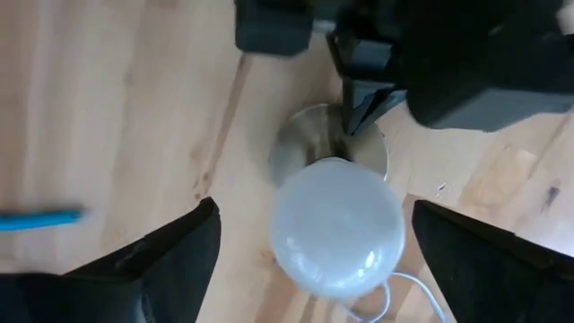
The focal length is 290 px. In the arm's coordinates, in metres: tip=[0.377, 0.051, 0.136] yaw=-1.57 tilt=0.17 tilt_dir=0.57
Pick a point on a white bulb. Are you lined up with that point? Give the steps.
White bulb: pixel (337, 222)
Where the gripper would land: (319, 206)
Offset right in the image ≈ 0.008 m
Offset up in the image ≈ -0.006 m
Image right, in the arm's axes = (cos(yaw), sin(yaw)) = (cos(-1.57), sin(-1.57)) = (0.001, -1.000)
Image up, in the arm's axes = (-sin(yaw), cos(yaw)) = (1.000, 0.001)
Move = offset right × image right + offset up × image up = 0.008 × (0.001, -1.000) + (-0.006) × (1.000, 0.001) = (-0.006, -0.008) m
Goal = tip + move = (0.377, 0.051) + (-0.006, -0.008) = (0.371, 0.043) m
Distance to move = √((-0.006)² + (-0.008)²) = 0.010 m
Lined up (within 0.02 m)? 0.010 < 0.02, so yes
